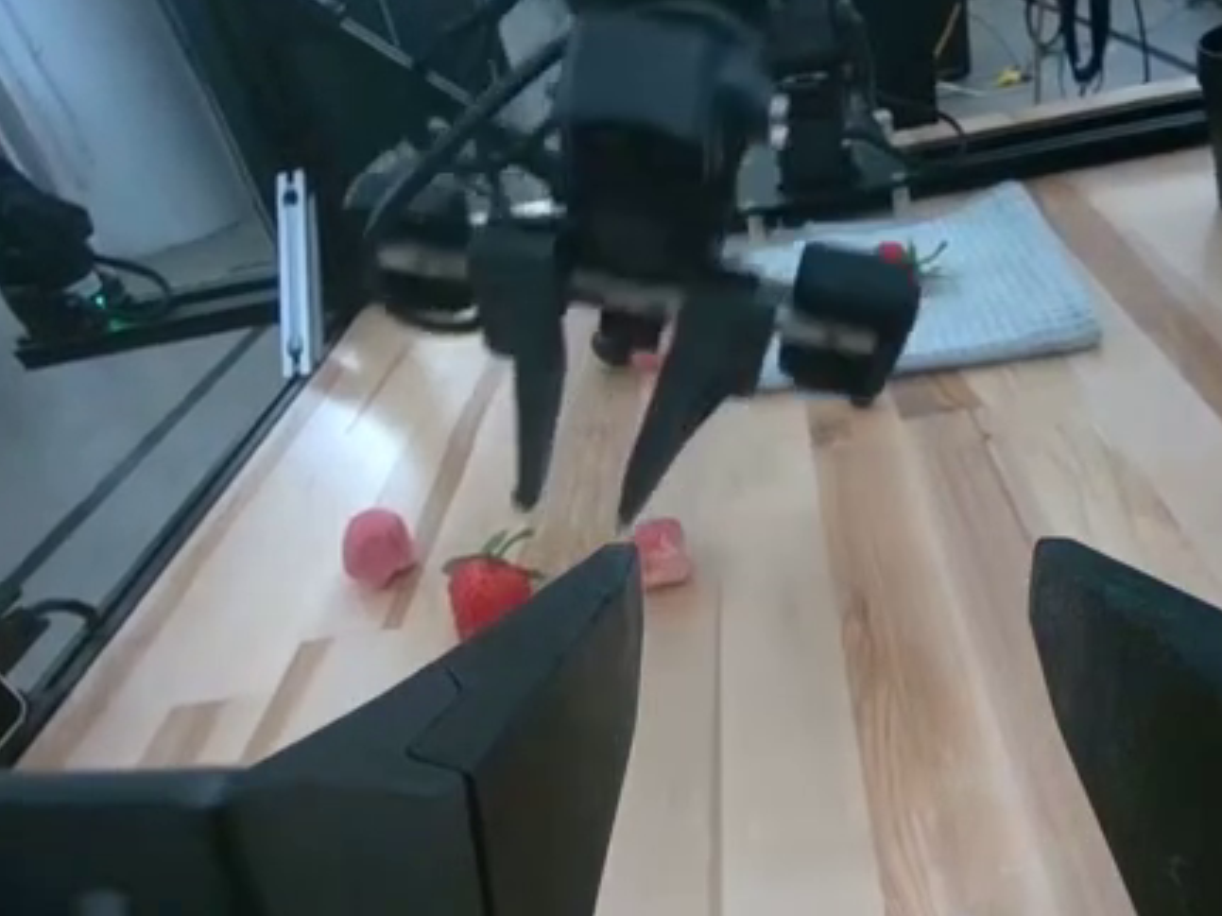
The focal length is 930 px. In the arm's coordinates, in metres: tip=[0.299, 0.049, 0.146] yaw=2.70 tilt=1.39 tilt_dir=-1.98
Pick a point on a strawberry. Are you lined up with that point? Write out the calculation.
Strawberry: pixel (486, 582)
Where the gripper would land if lowered straight down: below the image
Gap right in the image ~ -0.134 m
Gap up in the image ~ 0.182 m
Image right, in the arm's axes = (cos(yaw), sin(yaw)) = (cos(2.70), sin(2.70)) = (-0.904, 0.427)
Image up, in the arm's axes = (-sin(yaw), cos(yaw)) = (-0.427, -0.904)
Move = gap right * image right + gap up * image up = -0.134 * (-0.904, 0.427) + 0.182 * (-0.427, -0.904) = (0.043, -0.222) m
Target = tip + move = (0.299, 0.049) + (0.043, -0.222) = (0.342, -0.173) m
Length of the move = sqrt(0.043**2 + (-0.222)**2) = 0.226 m
Lined up (within 0.02 m)? 0.226 >= 0.02, so no
